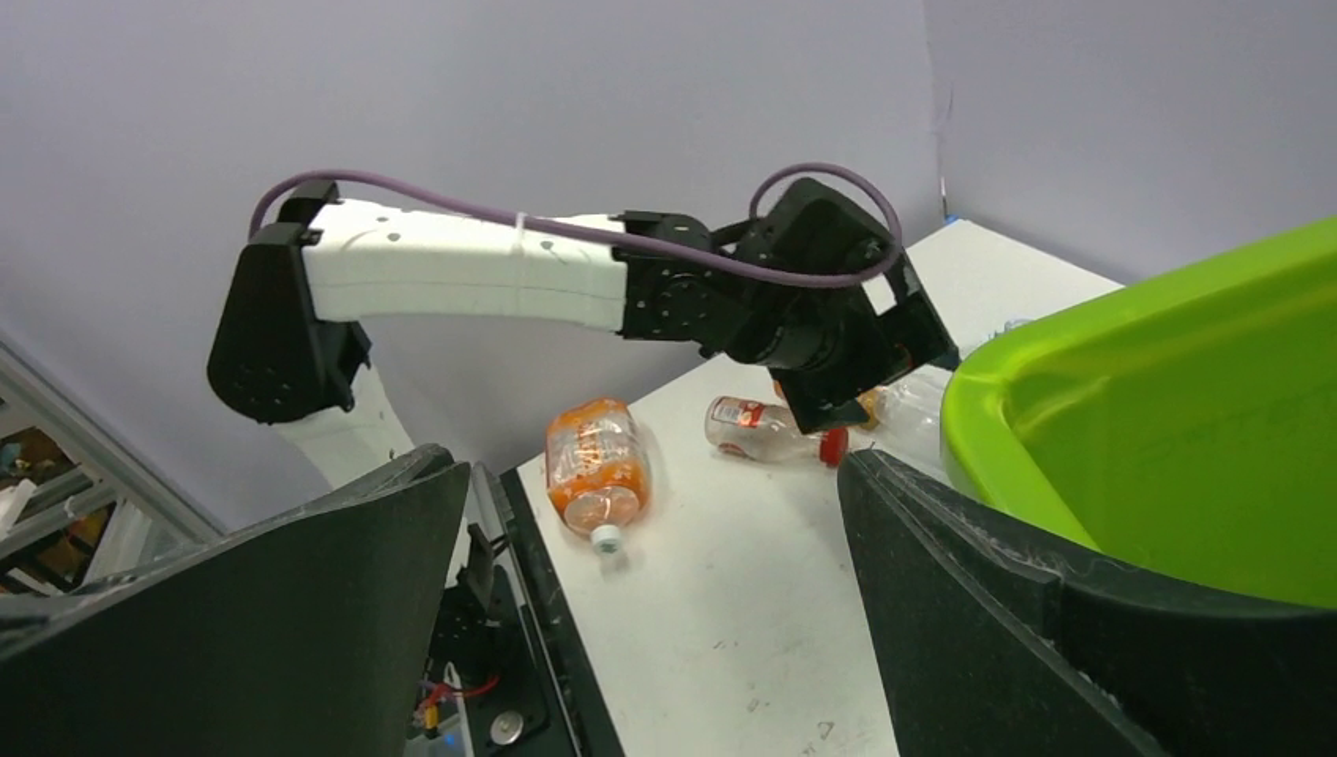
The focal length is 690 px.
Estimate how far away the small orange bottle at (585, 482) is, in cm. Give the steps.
Physical size: about 10.7 cm
Edges: (550, 494), (646, 463)
Size in the image = sqrt((646 - 550)^2 + (494 - 463)^2) = 101 px
Distance = focal length * physical size / size in the image = 690 * 10.7 / 101 = 73.1 cm
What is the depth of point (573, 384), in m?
0.89
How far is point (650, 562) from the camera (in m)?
0.69
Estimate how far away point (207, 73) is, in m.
0.58
